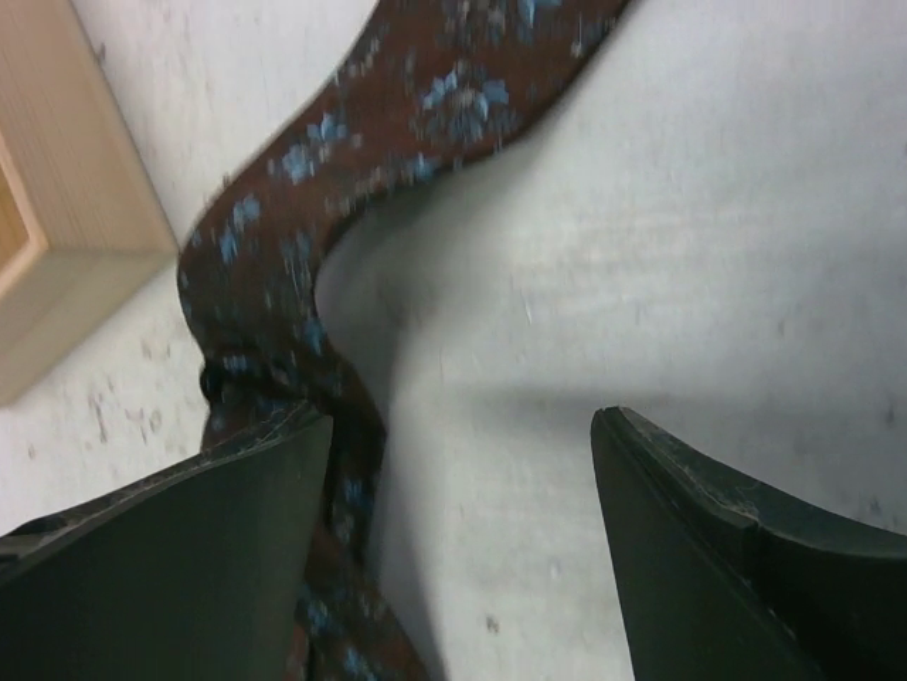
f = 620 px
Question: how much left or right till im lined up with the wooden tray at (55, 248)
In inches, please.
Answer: 5.5 in left, more or less.

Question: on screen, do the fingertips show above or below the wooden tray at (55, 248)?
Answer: In the picture, the fingertips are below the wooden tray at (55, 248).

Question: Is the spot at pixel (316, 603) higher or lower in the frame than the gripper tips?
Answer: The spot at pixel (316, 603) is lower in the frame.

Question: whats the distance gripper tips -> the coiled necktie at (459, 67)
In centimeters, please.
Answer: Around 10.6 cm, I'd say.

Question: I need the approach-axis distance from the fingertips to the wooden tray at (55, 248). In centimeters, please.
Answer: 7.6 cm ahead.

